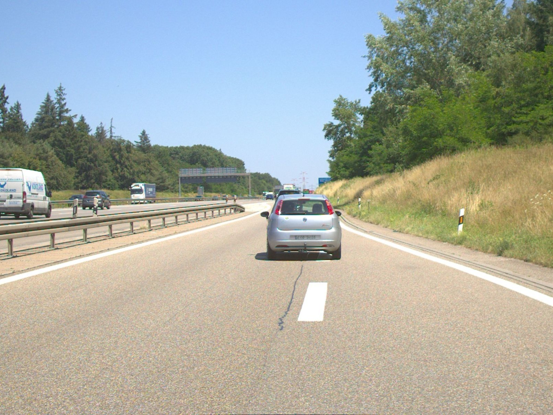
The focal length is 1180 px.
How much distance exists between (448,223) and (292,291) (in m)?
24.3

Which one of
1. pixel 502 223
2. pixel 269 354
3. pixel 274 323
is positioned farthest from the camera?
pixel 502 223

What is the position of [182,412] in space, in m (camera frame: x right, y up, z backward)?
(-0.66, -1.43, -8.33)

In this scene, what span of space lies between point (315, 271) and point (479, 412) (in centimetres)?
1481

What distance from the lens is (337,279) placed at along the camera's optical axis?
2099cm

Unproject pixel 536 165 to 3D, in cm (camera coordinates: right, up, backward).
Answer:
(1014, 161, -4604)

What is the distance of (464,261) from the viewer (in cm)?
2634

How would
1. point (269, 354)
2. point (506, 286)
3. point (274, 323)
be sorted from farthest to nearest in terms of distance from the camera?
point (506, 286)
point (274, 323)
point (269, 354)

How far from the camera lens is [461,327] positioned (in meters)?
13.5

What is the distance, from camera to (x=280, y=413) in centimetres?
827

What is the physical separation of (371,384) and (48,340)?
414 cm

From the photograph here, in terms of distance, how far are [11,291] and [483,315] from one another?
7225 mm

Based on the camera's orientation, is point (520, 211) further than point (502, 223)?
Yes

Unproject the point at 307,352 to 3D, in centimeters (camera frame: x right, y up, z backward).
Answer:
(30, -139, -1142)

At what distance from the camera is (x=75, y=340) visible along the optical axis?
12.3 m

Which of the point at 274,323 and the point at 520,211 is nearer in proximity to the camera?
the point at 274,323

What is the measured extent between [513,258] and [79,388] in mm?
18892

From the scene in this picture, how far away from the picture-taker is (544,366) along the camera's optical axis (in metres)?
10.6

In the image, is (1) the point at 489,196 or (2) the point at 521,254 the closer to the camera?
(2) the point at 521,254

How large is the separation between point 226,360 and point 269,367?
52cm

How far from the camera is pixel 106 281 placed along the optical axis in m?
20.0

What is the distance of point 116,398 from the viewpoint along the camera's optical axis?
8.85m

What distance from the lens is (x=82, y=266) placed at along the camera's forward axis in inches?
947
